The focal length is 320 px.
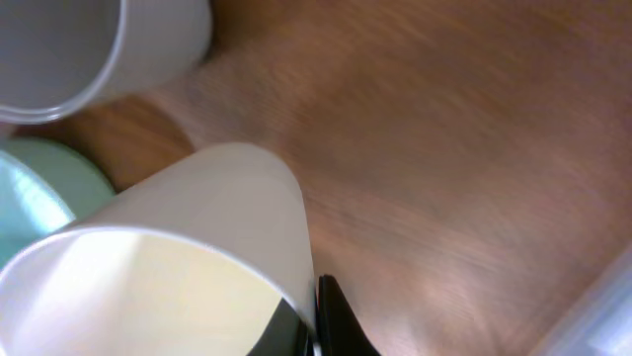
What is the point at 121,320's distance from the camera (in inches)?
4.26

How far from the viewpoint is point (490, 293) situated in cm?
19.8

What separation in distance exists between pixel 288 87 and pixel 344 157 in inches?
1.89

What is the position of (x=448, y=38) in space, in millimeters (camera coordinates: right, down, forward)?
(64, -68, 154)

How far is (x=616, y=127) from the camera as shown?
160 mm

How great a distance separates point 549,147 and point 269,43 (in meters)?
0.155

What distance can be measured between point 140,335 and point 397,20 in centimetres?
17.1

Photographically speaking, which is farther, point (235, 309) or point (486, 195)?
point (486, 195)

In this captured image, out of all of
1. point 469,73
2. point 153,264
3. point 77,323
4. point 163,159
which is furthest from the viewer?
point 163,159

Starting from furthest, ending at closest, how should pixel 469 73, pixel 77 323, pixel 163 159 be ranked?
pixel 163 159 > pixel 469 73 > pixel 77 323

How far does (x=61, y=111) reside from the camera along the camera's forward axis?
9.4 cm

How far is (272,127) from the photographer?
17.6 centimetres

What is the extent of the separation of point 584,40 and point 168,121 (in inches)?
8.45

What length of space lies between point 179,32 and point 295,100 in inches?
2.55

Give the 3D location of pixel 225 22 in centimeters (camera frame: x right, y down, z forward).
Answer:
(-4.6, -7.9, 16.1)

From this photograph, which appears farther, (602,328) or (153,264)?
(602,328)

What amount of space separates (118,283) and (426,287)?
0.167 metres

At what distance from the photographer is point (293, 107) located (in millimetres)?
172

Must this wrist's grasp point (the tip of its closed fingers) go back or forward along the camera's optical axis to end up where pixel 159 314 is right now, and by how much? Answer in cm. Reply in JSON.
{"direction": "forward", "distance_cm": 2.4}

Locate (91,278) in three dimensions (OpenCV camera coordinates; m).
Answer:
(-0.071, 0.031, 0.099)

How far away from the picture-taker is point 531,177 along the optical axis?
0.565ft

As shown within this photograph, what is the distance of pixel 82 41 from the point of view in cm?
14.5

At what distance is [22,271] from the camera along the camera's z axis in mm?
73

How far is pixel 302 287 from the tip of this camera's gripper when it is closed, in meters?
0.016

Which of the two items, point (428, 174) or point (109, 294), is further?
point (428, 174)

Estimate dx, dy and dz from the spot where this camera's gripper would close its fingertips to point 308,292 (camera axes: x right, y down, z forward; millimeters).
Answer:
(-1, -4, -12)

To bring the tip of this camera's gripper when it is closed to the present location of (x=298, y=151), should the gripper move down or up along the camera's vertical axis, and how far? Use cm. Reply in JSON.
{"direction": "up", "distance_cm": 4.9}
